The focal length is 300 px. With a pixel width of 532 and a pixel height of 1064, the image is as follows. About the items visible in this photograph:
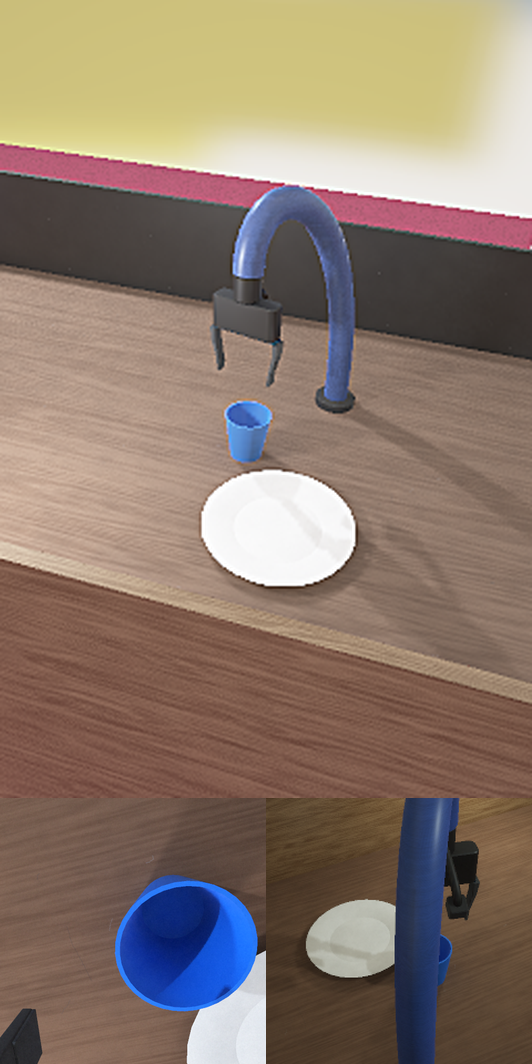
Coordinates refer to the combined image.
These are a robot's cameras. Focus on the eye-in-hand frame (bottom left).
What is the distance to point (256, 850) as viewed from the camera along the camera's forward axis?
0.825 ft

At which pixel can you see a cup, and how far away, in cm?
[185, 944], 26.5 cm

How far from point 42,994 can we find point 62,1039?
0.06 metres

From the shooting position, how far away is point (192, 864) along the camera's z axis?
25.8 cm

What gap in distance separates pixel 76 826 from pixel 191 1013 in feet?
0.71

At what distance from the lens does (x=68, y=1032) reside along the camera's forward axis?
0.33m

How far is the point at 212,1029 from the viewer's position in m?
0.30

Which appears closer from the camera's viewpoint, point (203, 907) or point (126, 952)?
point (126, 952)

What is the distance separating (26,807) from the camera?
9.72 inches

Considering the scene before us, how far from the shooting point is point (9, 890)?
0.894 feet

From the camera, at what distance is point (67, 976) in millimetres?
302

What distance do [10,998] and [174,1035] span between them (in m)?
0.18

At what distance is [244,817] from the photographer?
0.24 m

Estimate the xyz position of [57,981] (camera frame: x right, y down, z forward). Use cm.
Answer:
(-7.6, 5.1, 30.4)

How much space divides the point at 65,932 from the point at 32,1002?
8.8 centimetres

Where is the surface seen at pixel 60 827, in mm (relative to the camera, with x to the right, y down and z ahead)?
(-61, -86, 251)
